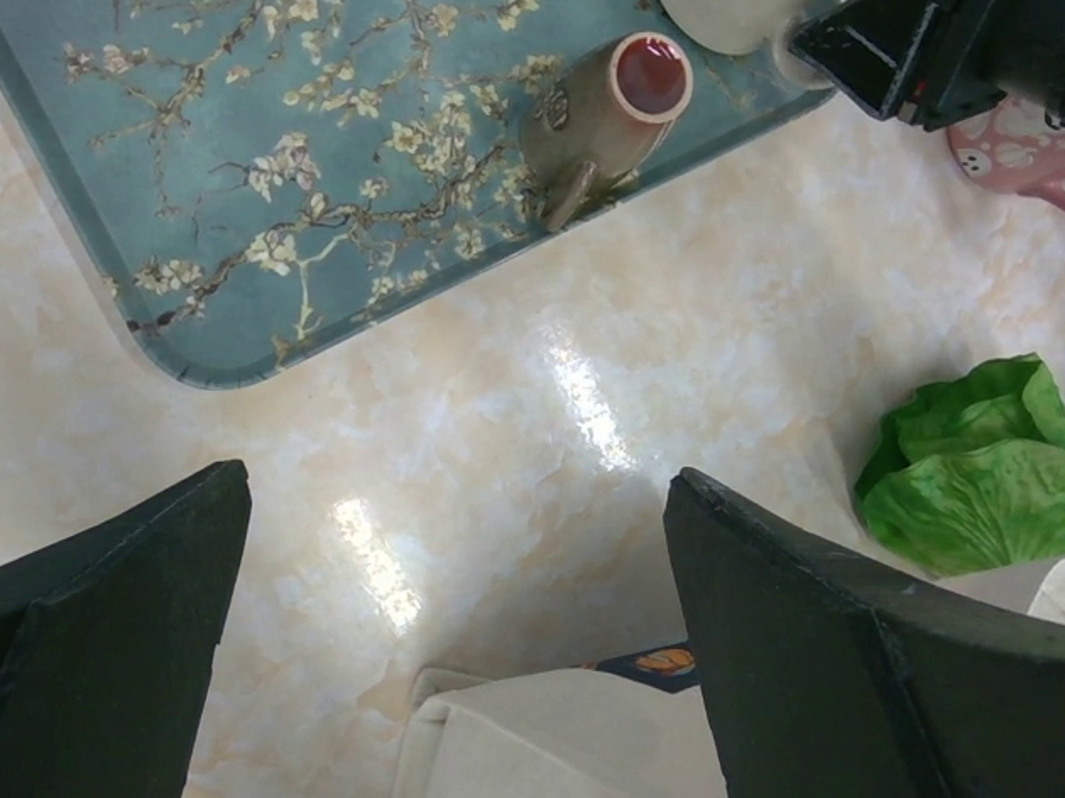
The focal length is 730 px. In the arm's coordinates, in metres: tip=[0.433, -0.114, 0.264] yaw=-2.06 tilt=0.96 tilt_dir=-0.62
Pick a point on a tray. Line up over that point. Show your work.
Tray: at (271, 125)
Going straight down, the gripper lands at: (361, 465)
Error right in the image ≈ -0.051 m
Error up in the image ≈ 0.174 m
Image right, in the arm's axes = (cos(yaw), sin(yaw)) = (cos(-2.06), sin(-2.06)) = (-0.470, -0.883)
Image up, in the arm's axes = (-sin(yaw), cos(yaw)) = (0.883, -0.470)
Move = error right * image right + error up * image up = -0.051 * (-0.470, -0.883) + 0.174 * (0.883, -0.470) = (0.178, -0.037) m
New position = tip + move = (0.433, -0.114) + (0.178, -0.037) = (0.611, -0.151) m
Length of the move = sqrt(0.178^2 + (-0.037)^2) = 0.182 m
Lined up already (within 0.02 m)? 0.182 >= 0.02, so no
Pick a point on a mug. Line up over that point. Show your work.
Mug: at (599, 122)
Going straight down, the gripper lands at: (361, 465)
Error right in the image ≈ 0.101 m
Error up in the image ≈ 0.160 m
Image right, in the arm's axes = (cos(yaw), sin(yaw)) = (cos(-2.06), sin(-2.06)) = (-0.470, -0.883)
Image up, in the arm's axes = (-sin(yaw), cos(yaw)) = (0.883, -0.470)
Move = error right * image right + error up * image up = 0.101 * (-0.470, -0.883) + 0.160 * (0.883, -0.470) = (0.094, -0.164) m
New position = tip + move = (0.433, -0.114) + (0.094, -0.164) = (0.527, -0.278) m
Length of the move = sqrt(0.094^2 + (-0.164)^2) = 0.189 m
Lined up already (within 0.02 m)? 0.189 >= 0.02, so no
